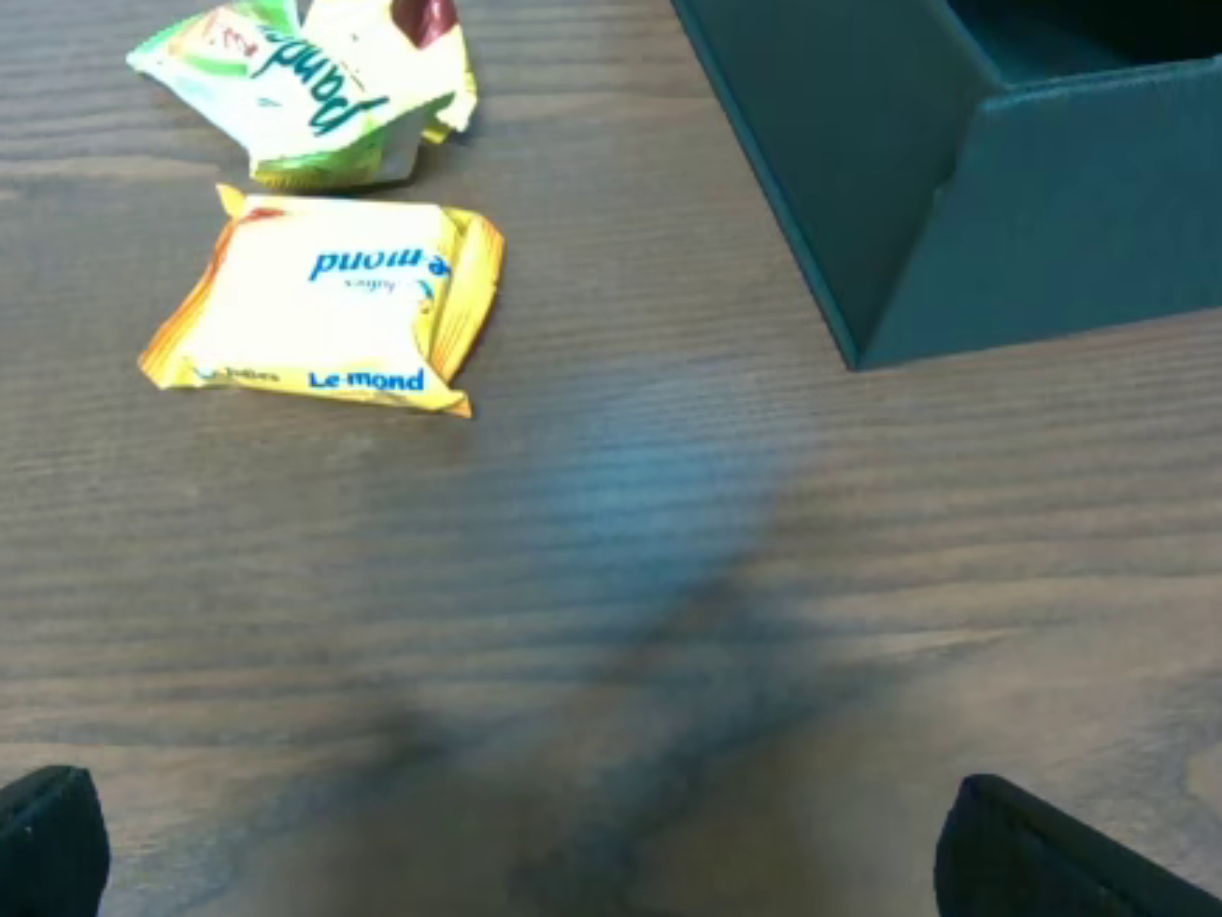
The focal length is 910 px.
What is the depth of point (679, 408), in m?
0.23
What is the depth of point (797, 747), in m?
0.18
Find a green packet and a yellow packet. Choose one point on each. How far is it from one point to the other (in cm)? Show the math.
Green packet: pixel (329, 113), depth ≈ 23.6 cm
Yellow packet: pixel (334, 304), depth ≈ 21.7 cm
Offset across the image ≈ 5.4 cm
Depth offset = 23.6 - 21.7 = 1.9 cm
Straight-line distance = √(offset across the image² + depth offset²) = √(5.4² + 1.9²) = 5.7 cm
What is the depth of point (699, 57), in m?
0.30
